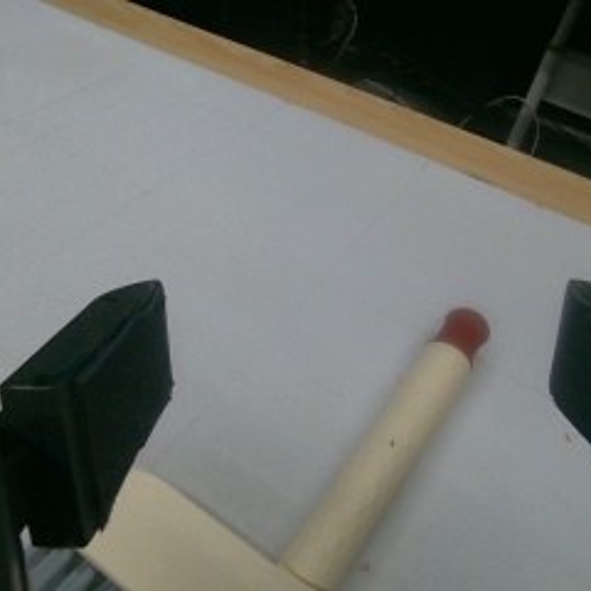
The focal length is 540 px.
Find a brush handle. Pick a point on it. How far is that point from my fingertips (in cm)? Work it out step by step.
Where the fingertips would meet: pixel (361, 326), depth ~ 11.2 cm
Brush handle: pixel (333, 535), depth ~ 17.8 cm
Ahead = object depth - fingertip depth = 17.8 - 11.2 = 6.6 cm
Right of the fingertips ~ -0.4 cm
Down from the fingertips ~ 7.4 cm
Total distance = sqrt(ahead**2 + right**2 + down**2) = sqrt(6.6**2 + (-0.4)**2 + 7.4**2) = 9.9 cm
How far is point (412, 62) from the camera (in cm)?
183.0
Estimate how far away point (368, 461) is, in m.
0.20
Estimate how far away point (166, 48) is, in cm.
48.2
